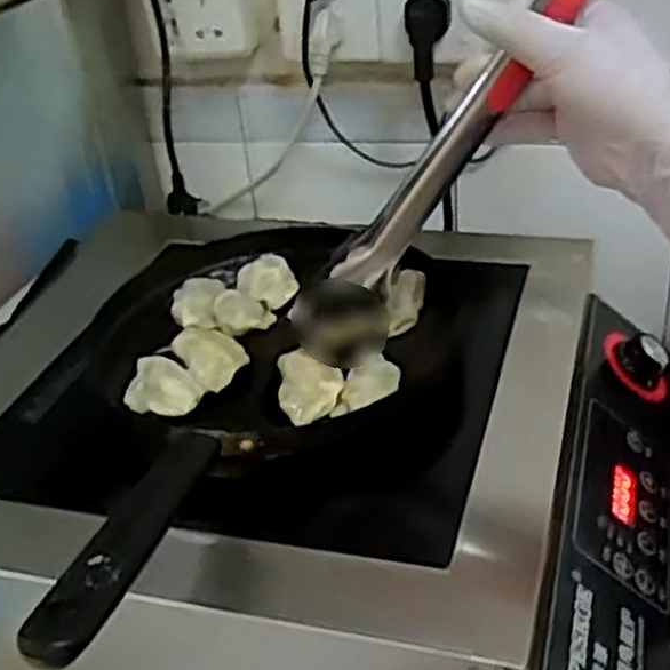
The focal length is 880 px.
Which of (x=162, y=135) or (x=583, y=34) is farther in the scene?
(x=162, y=135)

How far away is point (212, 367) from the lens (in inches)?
23.06

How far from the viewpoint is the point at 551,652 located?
1.507 feet

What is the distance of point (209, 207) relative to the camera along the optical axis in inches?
37.17

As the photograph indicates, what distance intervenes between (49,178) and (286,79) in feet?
0.827

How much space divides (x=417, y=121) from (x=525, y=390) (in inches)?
10.83

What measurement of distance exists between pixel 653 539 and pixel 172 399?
0.325 m

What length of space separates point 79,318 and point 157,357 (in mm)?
327

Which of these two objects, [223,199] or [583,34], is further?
[223,199]

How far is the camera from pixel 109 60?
0.885 m

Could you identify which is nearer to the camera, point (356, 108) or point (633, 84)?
point (633, 84)

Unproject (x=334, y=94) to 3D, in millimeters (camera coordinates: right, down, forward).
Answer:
(0, -233, 852)

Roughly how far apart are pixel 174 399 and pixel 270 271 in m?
0.152

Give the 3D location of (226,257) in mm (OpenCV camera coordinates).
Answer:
(-87, -63, 722)

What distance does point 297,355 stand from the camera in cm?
57.1

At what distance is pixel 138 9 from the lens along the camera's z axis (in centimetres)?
86.3

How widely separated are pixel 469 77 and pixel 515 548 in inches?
13.69

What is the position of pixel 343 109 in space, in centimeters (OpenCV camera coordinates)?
(0.9, -21.9, 85.4)

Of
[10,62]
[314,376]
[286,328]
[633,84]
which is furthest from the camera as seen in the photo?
[10,62]

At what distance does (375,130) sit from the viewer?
0.856 m

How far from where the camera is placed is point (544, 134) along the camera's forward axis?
508mm

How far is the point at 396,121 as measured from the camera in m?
0.850

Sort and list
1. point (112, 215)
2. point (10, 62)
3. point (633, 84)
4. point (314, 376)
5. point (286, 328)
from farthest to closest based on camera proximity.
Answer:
point (112, 215), point (10, 62), point (286, 328), point (314, 376), point (633, 84)
